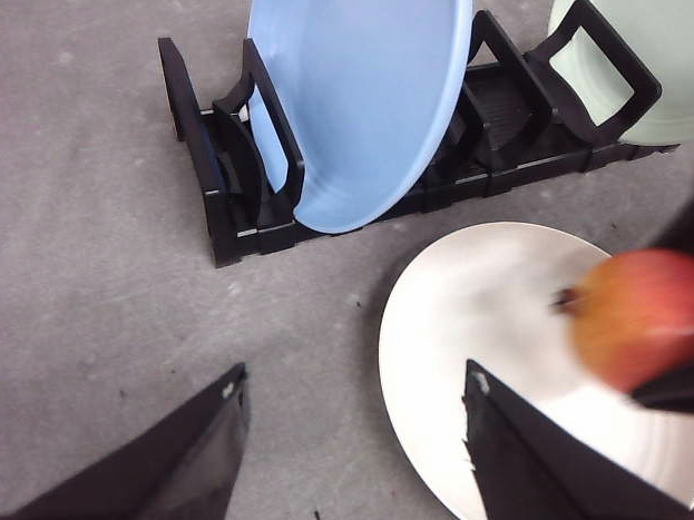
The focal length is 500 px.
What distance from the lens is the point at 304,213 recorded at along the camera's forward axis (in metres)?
0.324

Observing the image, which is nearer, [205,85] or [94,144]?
[94,144]

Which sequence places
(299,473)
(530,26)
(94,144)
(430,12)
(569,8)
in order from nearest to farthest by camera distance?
1. (430,12)
2. (299,473)
3. (94,144)
4. (569,8)
5. (530,26)

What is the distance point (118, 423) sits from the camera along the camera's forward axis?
27.8 centimetres

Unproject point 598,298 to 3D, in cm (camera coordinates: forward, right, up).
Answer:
(22.0, 11.0, -1.7)

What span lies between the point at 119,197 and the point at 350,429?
0.701 feet

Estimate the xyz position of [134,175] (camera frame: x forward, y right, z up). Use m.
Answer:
(0.353, -0.147, 0.058)

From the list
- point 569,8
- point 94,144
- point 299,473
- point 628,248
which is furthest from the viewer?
point 569,8

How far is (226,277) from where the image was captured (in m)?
0.328

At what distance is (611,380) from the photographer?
0.719 feet

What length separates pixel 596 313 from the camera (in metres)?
0.218

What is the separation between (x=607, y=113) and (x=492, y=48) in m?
0.116

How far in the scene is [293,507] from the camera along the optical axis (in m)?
0.272

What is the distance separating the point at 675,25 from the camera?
0.387 meters

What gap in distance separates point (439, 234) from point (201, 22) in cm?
27.3

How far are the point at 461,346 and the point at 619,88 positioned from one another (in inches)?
9.90

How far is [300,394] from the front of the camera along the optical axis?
30.0cm

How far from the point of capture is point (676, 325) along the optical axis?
194 mm

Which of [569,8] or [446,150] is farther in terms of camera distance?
[569,8]

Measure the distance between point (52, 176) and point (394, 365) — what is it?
25.8 cm

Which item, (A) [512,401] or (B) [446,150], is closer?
(A) [512,401]

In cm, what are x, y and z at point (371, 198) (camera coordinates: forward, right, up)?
(27.7, 1.3, 3.4)

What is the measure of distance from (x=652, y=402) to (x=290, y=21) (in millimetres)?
308
